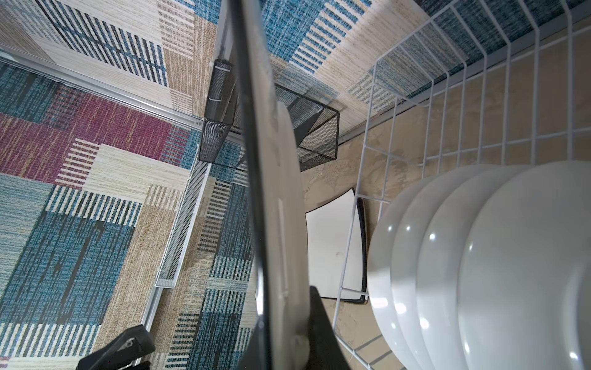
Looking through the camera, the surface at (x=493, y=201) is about 5.7 inches away.
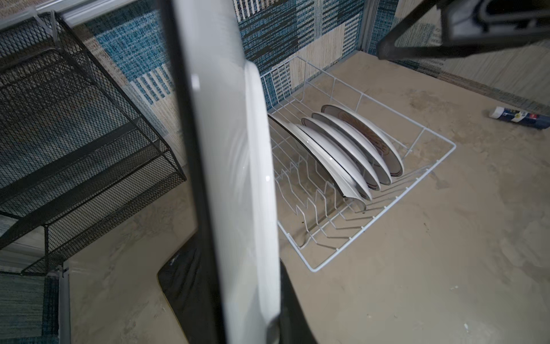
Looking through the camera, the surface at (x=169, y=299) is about 15.0 inches away.
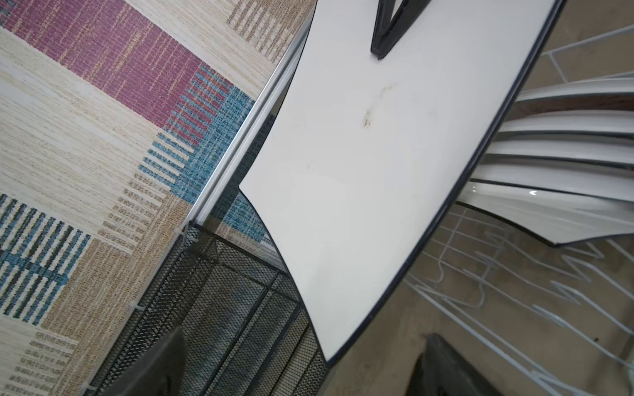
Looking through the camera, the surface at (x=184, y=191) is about 19.3 inches away.
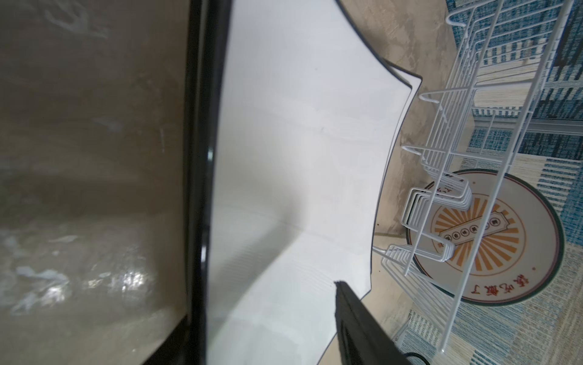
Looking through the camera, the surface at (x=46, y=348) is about 3.7 inches away.
